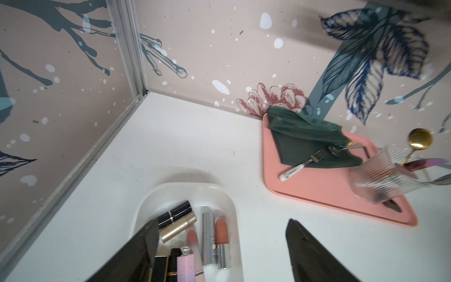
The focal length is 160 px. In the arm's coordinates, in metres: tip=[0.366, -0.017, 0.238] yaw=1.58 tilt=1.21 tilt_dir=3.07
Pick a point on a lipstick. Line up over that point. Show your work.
Lipstick: at (223, 246)
Spot straight below the gripper: (196, 266)
Offset right in the picture ≈ 0.041 m
Offset up in the picture ≈ 0.026 m
Picture right, in the arm's axes = (cos(yaw), sin(yaw)) = (cos(1.58), sin(1.58)) = (-0.009, 1.000)
Picture up, in the arm's axes = (-sin(yaw), cos(yaw)) = (-1.000, -0.009)
Move = offset right · picture right + offset up · picture up = 0.041 · (-0.009, 1.000) + 0.026 · (-1.000, -0.009) = (-0.026, 0.041) m
New position = tip + move = (0.366, -0.017) + (-0.026, 0.041) = (0.340, 0.024) m
Distance to move = √((-0.026)² + 0.041²) = 0.049 m
Already lined up (within 0.02 m)? 0.049 ≥ 0.02, so no
